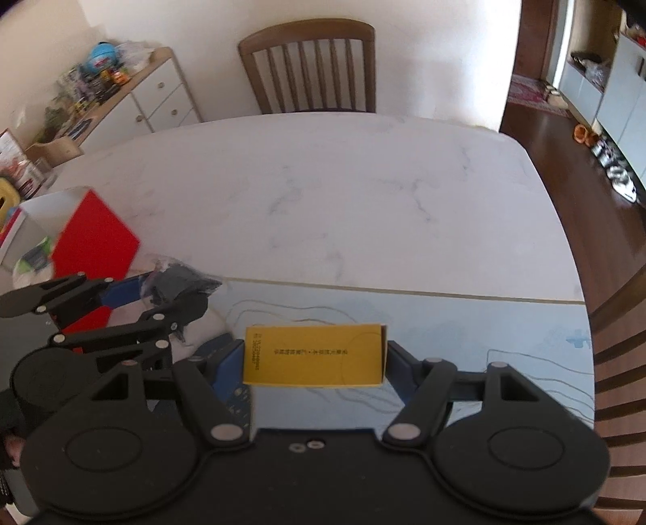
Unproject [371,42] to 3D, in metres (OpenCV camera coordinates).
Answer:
(0.168, -0.715, 0.709)

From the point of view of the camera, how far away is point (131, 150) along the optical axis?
0.48 m

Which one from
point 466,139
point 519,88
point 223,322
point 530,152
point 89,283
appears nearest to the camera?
point 89,283

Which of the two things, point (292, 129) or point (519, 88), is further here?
point (519, 88)

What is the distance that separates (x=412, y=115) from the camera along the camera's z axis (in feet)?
3.39

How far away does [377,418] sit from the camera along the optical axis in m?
0.21

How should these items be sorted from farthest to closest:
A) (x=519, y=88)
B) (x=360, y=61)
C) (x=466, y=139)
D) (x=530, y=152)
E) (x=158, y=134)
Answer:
(x=519, y=88)
(x=530, y=152)
(x=360, y=61)
(x=158, y=134)
(x=466, y=139)

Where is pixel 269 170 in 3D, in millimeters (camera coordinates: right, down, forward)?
(-59, -134, 365)

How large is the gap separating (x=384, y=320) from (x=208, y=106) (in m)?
1.25

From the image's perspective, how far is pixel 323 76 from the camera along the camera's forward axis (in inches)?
34.82

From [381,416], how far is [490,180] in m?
0.29

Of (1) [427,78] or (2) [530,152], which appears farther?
(2) [530,152]

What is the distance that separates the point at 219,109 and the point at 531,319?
1315 mm

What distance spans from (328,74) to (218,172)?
768 mm

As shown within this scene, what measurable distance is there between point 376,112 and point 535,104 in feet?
5.77

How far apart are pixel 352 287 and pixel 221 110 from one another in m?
1.19

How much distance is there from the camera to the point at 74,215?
23.4cm

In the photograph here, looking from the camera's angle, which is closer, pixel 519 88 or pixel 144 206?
pixel 144 206

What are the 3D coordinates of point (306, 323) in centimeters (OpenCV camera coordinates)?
(-0.9, 4.1, 25.8)

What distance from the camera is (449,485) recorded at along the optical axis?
0.131 feet

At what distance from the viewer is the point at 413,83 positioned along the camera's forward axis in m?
0.91

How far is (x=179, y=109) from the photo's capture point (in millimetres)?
986

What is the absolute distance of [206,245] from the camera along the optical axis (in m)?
0.32
